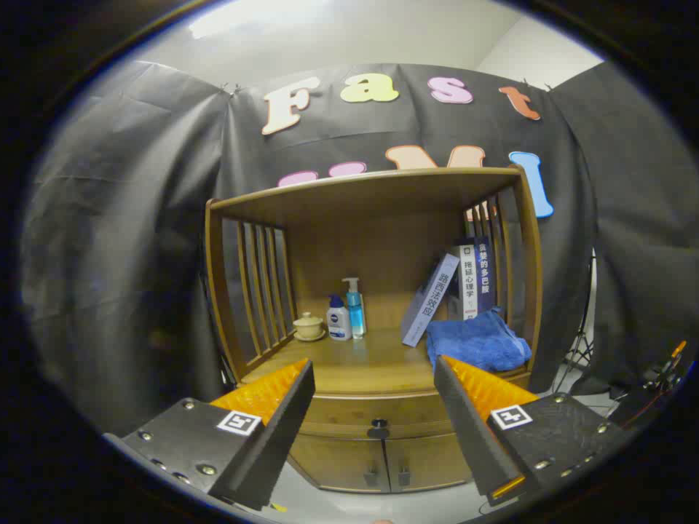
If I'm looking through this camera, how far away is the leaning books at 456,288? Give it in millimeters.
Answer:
Approximately 516 millimeters.
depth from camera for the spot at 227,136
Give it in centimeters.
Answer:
Approximately 78 centimeters.
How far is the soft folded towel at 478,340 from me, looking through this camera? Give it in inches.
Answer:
The depth is 14 inches.
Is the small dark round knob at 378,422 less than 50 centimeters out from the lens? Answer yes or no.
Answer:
Yes
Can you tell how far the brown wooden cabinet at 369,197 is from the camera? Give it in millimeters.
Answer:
448 millimeters or so.
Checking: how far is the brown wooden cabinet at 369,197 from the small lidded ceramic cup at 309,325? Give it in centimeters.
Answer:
Just about 39 centimeters.
